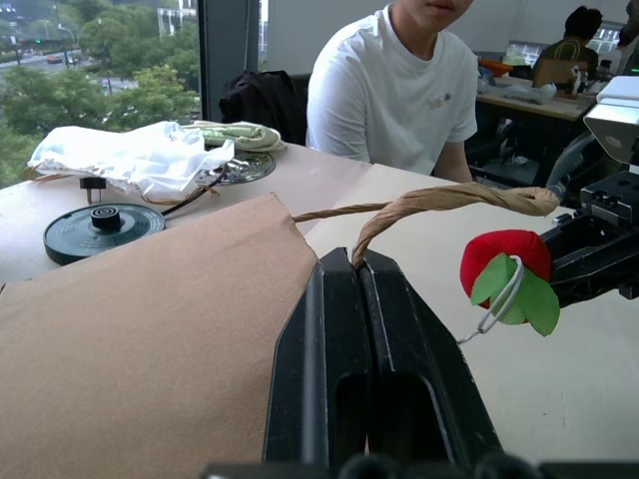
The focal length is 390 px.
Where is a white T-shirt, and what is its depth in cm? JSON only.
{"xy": [394, 86], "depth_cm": 85.5}
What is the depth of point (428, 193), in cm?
8.8
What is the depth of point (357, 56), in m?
0.82
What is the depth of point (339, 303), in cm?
6.9
